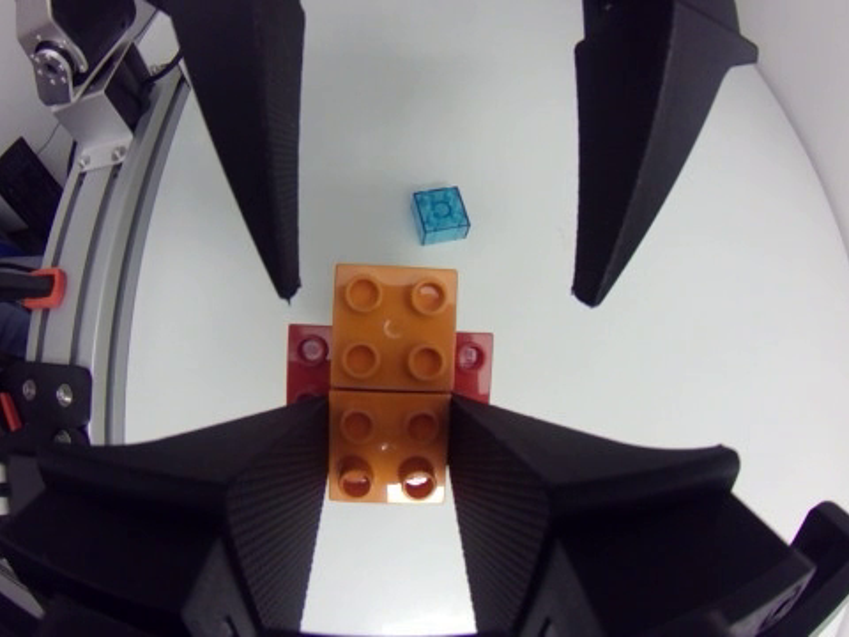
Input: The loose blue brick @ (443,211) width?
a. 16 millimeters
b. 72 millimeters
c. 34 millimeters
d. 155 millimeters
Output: c
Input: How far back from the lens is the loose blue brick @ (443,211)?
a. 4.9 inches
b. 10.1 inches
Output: b
